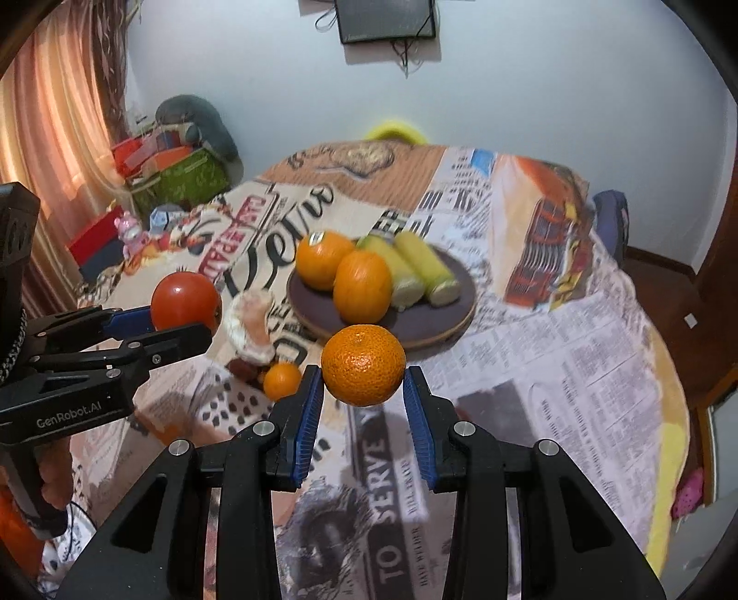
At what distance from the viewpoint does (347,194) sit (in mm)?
455

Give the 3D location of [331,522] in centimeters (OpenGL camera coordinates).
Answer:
(-1.9, -14.0, -14.5)

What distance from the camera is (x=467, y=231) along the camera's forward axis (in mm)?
366

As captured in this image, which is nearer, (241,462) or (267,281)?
(241,462)

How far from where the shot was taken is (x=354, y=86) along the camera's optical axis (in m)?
0.991

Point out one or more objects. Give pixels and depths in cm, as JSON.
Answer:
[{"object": "peeled pale fruit", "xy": [253, 330], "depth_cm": 25.7}, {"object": "tomato", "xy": [186, 300], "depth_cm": 13.6}, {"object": "mandarin", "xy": [364, 364], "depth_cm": 10.8}, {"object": "printed tablecloth", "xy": [553, 360], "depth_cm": 21.1}, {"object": "dark red fruit", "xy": [242, 368], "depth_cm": 24.3}]

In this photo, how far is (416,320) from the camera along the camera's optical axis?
261 millimetres

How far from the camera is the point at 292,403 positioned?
9.1 cm

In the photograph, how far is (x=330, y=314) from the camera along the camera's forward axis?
26.9 centimetres

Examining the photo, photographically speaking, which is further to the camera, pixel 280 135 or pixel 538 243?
pixel 280 135

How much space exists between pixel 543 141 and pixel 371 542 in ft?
4.648

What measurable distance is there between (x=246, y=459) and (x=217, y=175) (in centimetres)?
172.6

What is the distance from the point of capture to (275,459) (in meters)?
0.068

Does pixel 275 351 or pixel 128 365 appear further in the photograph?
pixel 275 351

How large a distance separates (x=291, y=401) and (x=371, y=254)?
16.8 centimetres

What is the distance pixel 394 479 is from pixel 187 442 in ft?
0.483

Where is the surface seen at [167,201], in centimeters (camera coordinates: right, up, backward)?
(-98.8, 53.5, -114.4)

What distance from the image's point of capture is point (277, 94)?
3.521 ft
